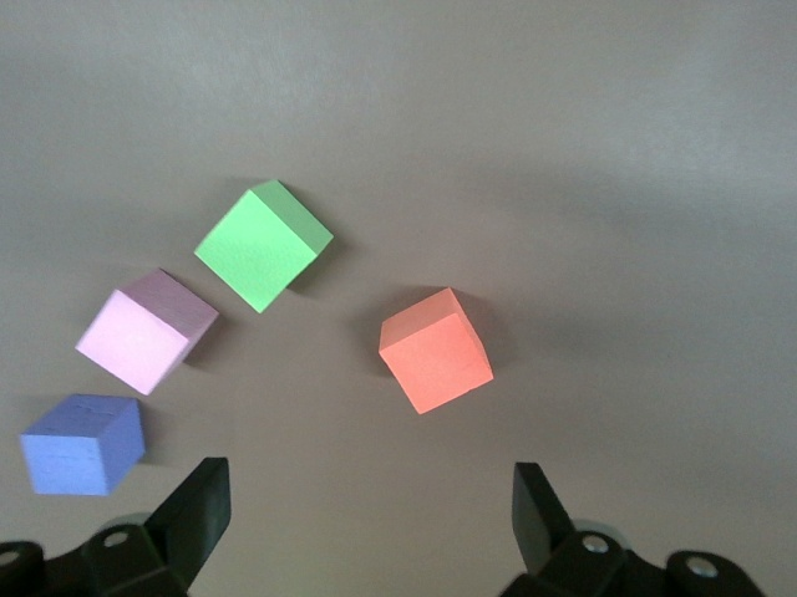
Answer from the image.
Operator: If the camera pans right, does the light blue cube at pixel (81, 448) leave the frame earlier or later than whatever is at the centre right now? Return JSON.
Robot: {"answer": "earlier"}
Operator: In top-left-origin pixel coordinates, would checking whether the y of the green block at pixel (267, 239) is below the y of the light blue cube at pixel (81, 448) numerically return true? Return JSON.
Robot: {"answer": "yes"}
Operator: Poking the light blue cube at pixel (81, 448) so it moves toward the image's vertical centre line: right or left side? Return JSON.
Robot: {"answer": "left"}
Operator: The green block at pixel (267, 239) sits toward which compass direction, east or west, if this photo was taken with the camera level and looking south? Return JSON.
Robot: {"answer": "east"}
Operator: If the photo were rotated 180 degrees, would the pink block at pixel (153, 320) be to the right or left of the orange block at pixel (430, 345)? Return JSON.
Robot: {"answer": "right"}
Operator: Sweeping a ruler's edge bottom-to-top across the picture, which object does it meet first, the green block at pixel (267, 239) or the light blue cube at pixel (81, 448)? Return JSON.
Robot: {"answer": "the light blue cube"}
